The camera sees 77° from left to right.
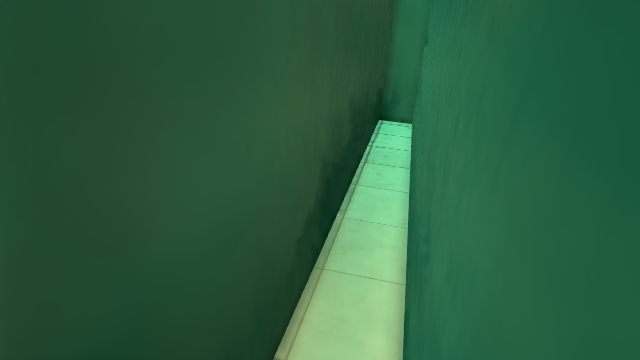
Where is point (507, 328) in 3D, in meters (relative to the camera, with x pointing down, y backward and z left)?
(0.071, -0.192, -0.090)

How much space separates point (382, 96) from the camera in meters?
2.662

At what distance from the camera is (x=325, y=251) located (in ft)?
3.424

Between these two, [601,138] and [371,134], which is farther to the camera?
[371,134]

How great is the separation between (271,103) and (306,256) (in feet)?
1.486

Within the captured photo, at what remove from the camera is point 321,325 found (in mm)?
781

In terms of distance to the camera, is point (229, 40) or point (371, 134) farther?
point (371, 134)

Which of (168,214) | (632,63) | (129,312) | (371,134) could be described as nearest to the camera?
(632,63)

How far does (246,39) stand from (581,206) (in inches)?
12.76

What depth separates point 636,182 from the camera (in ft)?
0.354

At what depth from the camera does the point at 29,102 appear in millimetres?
171

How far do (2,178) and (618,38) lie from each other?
23.4 centimetres

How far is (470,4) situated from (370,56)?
3.367 ft

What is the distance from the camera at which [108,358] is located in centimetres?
24.9

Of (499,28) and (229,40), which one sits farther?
(229,40)

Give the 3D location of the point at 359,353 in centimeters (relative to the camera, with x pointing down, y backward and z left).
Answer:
(31.3, -72.0, -7.1)

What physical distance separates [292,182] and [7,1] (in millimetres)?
494

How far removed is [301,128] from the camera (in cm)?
64.1

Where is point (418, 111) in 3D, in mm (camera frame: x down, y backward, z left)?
(-313, -1823, -449)

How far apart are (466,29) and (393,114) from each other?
86.25 inches

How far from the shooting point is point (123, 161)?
9.25 inches

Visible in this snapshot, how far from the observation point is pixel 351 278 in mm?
938

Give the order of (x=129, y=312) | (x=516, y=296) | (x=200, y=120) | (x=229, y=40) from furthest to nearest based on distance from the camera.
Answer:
(x=229, y=40) > (x=200, y=120) > (x=129, y=312) > (x=516, y=296)
